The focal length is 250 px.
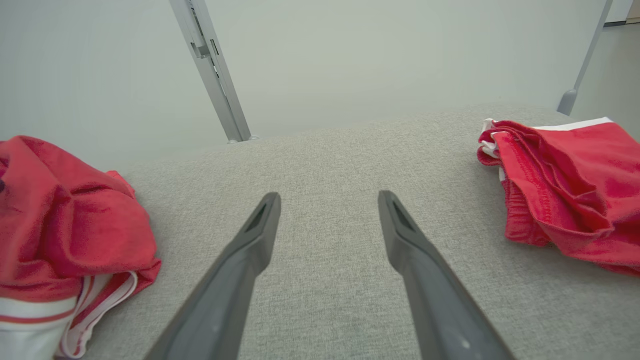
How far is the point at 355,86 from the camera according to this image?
0.66m

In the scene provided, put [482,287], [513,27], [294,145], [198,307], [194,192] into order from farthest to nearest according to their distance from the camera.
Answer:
[513,27]
[294,145]
[194,192]
[482,287]
[198,307]

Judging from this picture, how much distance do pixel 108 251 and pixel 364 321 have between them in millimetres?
185

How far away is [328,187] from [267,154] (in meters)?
0.13

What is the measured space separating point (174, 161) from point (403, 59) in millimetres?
579

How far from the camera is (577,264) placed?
16.7 cm

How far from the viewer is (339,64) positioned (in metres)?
0.63

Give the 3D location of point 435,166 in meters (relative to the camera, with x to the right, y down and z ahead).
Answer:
(0.129, -0.014, 0.274)

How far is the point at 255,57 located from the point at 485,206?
60.0cm

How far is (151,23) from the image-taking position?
56.0 centimetres

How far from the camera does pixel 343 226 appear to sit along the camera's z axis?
0.728ft

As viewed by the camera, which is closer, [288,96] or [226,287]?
[226,287]

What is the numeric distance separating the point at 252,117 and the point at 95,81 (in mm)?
415

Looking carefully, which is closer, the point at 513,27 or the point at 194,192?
the point at 194,192

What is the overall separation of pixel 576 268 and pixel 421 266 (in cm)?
18.0

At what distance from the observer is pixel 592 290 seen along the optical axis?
152 mm

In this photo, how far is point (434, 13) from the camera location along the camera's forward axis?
0.57 metres

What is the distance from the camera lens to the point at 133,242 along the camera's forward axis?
0.19m

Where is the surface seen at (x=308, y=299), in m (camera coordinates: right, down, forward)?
(-0.008, 0.086, 0.175)

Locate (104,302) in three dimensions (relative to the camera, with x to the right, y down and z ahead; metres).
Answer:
(-0.160, 0.092, 0.177)

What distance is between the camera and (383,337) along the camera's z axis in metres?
0.15

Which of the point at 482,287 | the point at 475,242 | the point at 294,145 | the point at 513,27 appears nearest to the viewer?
the point at 482,287

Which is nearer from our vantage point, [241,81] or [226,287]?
[226,287]
